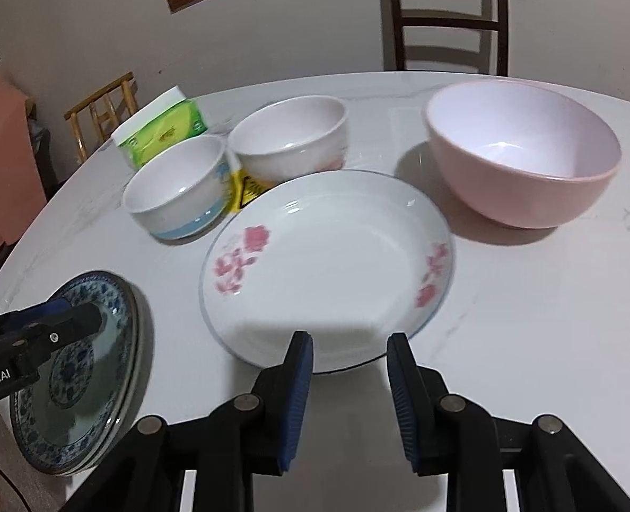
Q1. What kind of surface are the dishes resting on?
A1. They are on a white tabletop with faint marble-like veining.

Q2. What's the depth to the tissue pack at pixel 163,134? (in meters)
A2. 0.432m or so.

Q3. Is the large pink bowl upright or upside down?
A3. The large pink bowl is upright, with its opening facing up.

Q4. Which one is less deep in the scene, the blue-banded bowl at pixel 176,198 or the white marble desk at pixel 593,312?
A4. That would be the white marble desk.

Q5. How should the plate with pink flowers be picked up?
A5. Grip it gently by the rim and keep it level.

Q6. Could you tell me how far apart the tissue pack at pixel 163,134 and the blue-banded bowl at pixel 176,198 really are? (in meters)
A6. That's roughly 0.259m.

